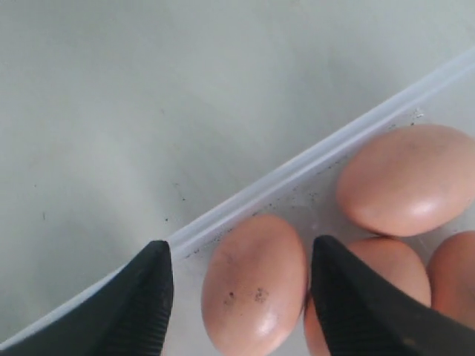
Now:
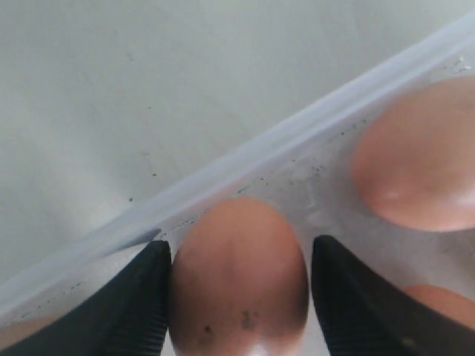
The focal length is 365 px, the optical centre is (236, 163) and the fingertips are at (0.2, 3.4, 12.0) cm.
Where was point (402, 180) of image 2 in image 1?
[373, 200]
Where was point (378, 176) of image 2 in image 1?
[356, 197]
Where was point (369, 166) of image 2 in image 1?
[347, 190]
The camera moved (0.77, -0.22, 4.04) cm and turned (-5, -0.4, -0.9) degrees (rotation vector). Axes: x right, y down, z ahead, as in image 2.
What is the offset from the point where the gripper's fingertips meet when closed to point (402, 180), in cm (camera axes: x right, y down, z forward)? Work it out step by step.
Match in image 1: (373, 200)
Lens distortion: small
With the camera's turn undone = (373, 200) rotated by (5, 0.4, 0.9) degrees = (375, 170)
Shift in x = 375 - 402 = -27 px
Pixels from centre = 375 - 236 = 139 px
Depth = (focal length * move right - pixels from centre * move ahead) / shift = (365 * 0.77 - 139 * 4.04) / (-27) = (281.05 - 561.56) / (-27) = -280.51 / (-27) = 10.4 cm
Right of the camera = (x - centre x) * depth / focal length = (402 - 236) * 10.4 / 365 = 4.7 cm
Down from the camera = (y - centre y) * depth / focal length = (180 - 163) * 10.4 / 365 = 0.5 cm
From the fingertips = (right, down, depth) - fingertips = (4.7, 0.5, 10.4) - (0.2, 3.4, 12.0) = (4.5, -2.9, -1.6) cm
Between the fingers? no
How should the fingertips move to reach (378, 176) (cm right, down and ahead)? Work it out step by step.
Match in image 1: (356, 197)
Lens distortion: small
With the camera's turn undone = (356, 197) rotated by (5, 0.4, 0.9) degrees = (358, 167)
Shift in x = 358 - 378 = -20 px
Pixels from centre = 358 - 236 = 122 px
Depth = (focal length * move right - pixels from centre * move ahead) / shift = (365 * 0.77 - 122 * 4.04) / (-20) = (281.05 - 492.88) / (-20) = -211.83 / (-20) = 10.6 cm
Right of the camera = (x - centre x) * depth / focal length = (378 - 236) * 10.6 / 365 = 4.1 cm
Down from the camera = (y - centre y) * depth / focal length = (176 - 163) * 10.6 / 365 = 0.4 cm
From the fingertips = (right, down, depth) - fingertips = (4.1, 0.4, 10.6) - (0.2, 3.4, 12.0) = (3.9, -3.0, -1.4) cm
Between the fingers? no
